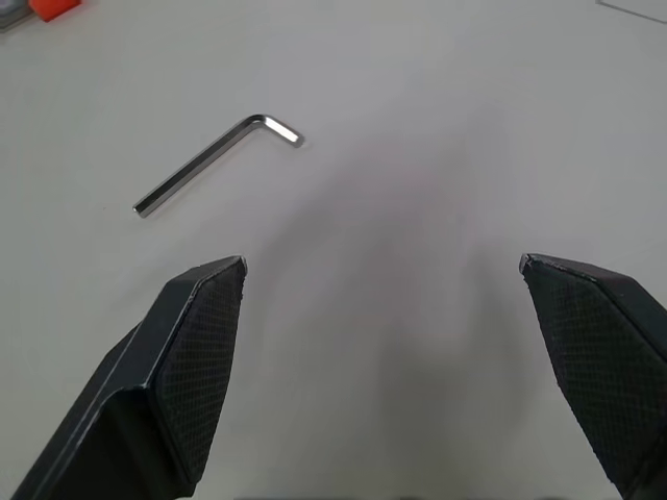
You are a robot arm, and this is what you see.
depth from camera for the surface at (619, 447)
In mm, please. 66 mm
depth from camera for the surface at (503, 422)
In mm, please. 98 mm
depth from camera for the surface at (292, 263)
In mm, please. 136 mm
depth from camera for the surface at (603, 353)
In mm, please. 70 mm
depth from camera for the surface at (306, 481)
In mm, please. 90 mm
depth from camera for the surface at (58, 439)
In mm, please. 52 mm
